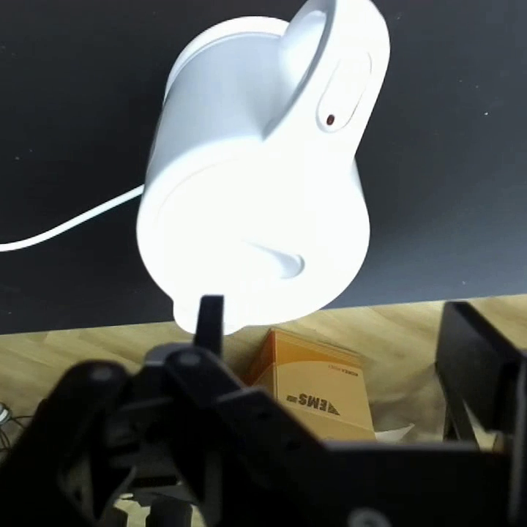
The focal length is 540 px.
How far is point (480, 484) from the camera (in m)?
0.088
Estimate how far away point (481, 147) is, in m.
0.441
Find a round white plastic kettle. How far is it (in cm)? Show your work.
Pixel: (255, 228)
Edge pixels: (151, 151), (357, 174)
Size in pixels = √((357 − 151)² + (174 − 151)²) = 207 px
Actual size ≈ 10.8 cm
Depth = focal length × actual size ÷ size in pixels = 540 × 10.8 ÷ 207 = 28.2 cm
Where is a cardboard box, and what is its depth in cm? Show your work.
Pixel: (310, 374)
Edge pixels: (249, 368), (368, 405)
Size in pixels = √((368 − 249)² + (405 − 368)²) = 125 px
Actual size ≈ 39.2 cm
Depth = focal length × actual size ÷ size in pixels = 540 × 39.2 ÷ 125 = 169.3 cm
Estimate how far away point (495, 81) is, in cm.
40.6
